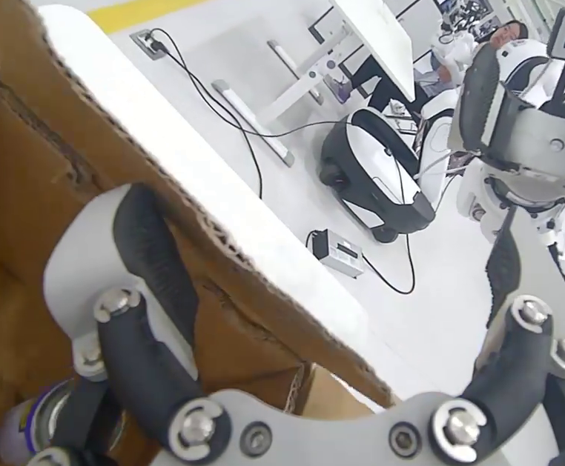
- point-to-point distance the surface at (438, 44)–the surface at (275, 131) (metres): 0.86
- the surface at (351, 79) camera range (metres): 2.39
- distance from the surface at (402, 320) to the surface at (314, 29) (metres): 2.23
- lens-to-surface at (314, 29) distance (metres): 2.61
